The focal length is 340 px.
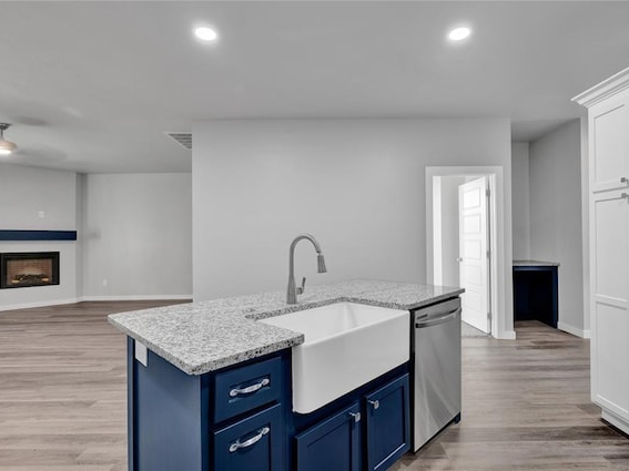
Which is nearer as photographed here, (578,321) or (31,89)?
(31,89)

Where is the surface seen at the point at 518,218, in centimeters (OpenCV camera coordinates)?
(306, -25, 503)

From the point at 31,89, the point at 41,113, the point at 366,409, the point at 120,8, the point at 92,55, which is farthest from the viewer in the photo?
the point at 41,113

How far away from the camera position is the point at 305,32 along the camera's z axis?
2.36 meters

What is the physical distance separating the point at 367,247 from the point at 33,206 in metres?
6.57

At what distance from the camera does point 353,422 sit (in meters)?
1.50

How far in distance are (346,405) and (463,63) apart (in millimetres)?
2728

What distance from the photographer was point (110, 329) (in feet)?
16.0

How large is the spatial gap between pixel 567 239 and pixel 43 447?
17.9 feet

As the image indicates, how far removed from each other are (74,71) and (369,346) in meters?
3.26

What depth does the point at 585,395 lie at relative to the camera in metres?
2.58

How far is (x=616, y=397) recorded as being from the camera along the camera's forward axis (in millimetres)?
2011

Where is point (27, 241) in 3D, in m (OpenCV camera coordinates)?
(-5.38, 0.10, 6.60)

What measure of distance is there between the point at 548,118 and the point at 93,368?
569cm

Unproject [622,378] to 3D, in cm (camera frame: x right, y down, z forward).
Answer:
(181, 84, 195)

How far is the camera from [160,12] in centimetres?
215

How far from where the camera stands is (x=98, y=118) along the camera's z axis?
411 cm

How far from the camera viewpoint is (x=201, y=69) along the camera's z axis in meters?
2.89

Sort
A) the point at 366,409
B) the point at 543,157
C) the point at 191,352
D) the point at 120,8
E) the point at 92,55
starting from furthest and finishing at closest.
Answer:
the point at 543,157 → the point at 92,55 → the point at 120,8 → the point at 366,409 → the point at 191,352

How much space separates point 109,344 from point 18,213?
4230 mm

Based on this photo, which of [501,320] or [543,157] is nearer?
[501,320]

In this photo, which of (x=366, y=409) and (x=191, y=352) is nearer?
(x=191, y=352)

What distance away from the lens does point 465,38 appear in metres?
2.41
